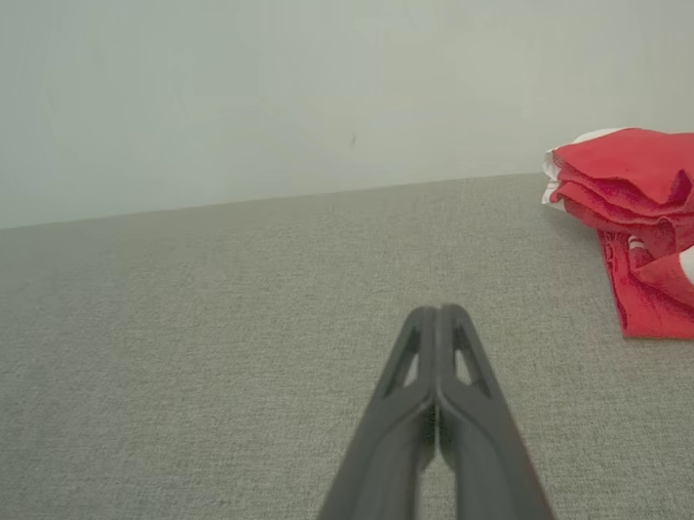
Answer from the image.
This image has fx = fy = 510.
As far as I can tell, the surface at (274, 252) is 39.1 cm from the camera.
Of the surface at (626, 342) and the surface at (384, 65), the one in front from the camera's view is the surface at (626, 342).
The surface at (64, 297) appears at a camera distance of 39.5 cm.
Measured point to point, the surface at (626, 342) and the surface at (313, 186) are 49.9 cm apart.
